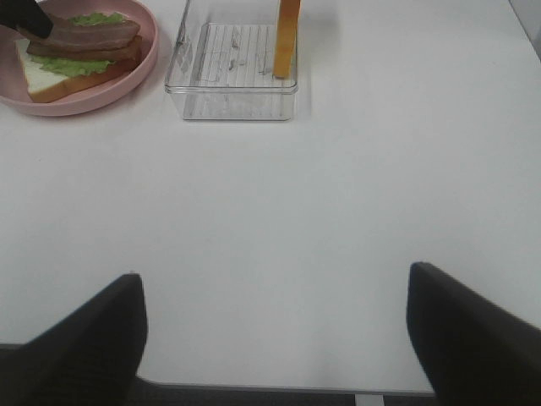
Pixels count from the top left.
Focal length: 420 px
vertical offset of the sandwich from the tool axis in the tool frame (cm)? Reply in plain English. The sandwich is 5 centimeters up.
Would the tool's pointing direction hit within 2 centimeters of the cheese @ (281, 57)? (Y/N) N.
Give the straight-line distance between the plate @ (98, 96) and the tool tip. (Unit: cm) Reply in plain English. My estimate: 39 centimeters.
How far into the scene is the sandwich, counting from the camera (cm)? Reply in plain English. 46 centimeters from the camera.
